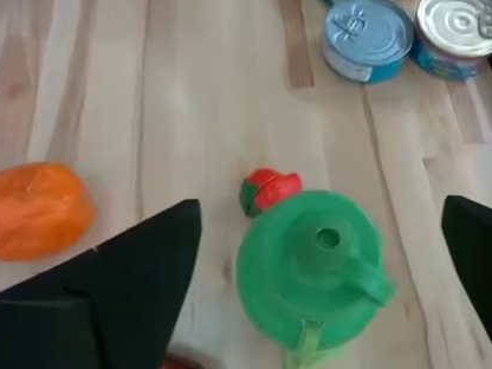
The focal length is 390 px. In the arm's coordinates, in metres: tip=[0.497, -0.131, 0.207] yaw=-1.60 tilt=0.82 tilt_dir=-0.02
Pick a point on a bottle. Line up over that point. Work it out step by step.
Bottle: at (312, 256)
Where the gripper would land: (327, 238)
Gap right in the picture ~ -0.005 m
Gap up in the picture ~ -0.005 m
Picture right, in the arm's axes = (cos(yaw), sin(yaw)) = (cos(-1.60), sin(-1.60)) = (-0.029, -1.000)
Picture up, in the arm's axes = (-sin(yaw), cos(yaw)) = (1.000, -0.029)
Move = gap right * picture right + gap up * picture up = -0.005 * (-0.029, -1.000) + (-0.005) * (1.000, -0.029) = (-0.005, 0.005) m
New position = tip + move = (0.497, -0.131) + (-0.005, 0.005) = (0.492, -0.126) m
Length of the move = sqrt((-0.005)**2 + 0.005**2) = 0.007 m
Lined up to begin with (within 0.02 m)? 0.007 < 0.02, so yes
